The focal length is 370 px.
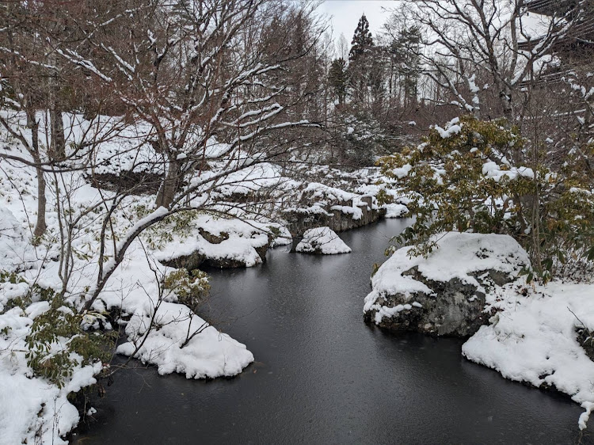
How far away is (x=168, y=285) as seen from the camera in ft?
24.7

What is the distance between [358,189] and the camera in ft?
82.7

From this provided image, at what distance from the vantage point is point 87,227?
12359mm

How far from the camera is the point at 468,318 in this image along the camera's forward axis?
7.65 m

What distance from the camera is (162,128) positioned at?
409 cm

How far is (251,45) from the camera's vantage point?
32.2ft

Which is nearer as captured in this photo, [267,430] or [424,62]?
[267,430]

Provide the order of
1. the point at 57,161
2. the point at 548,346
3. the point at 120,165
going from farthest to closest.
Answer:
the point at 120,165
the point at 548,346
the point at 57,161

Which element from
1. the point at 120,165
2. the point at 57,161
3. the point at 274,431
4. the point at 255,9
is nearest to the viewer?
the point at 57,161

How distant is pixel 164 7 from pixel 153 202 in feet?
24.4

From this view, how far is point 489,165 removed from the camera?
7.64 meters

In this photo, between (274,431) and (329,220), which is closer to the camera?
(274,431)

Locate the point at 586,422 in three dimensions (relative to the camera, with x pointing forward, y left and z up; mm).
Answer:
(5242, -4098, -2831)

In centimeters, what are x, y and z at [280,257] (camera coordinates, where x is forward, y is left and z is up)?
(1447, 63, -138)

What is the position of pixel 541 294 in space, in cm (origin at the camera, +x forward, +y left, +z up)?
(712, -470, -138)

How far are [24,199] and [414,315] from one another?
43.5ft

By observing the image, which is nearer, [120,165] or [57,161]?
[57,161]

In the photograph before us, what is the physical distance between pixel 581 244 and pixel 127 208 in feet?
47.6

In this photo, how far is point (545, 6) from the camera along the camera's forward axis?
1149 cm

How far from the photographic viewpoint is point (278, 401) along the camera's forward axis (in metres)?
5.76

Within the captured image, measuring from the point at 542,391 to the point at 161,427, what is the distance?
19.5 ft

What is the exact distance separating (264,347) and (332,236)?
324 inches

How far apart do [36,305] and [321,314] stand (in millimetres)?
5813
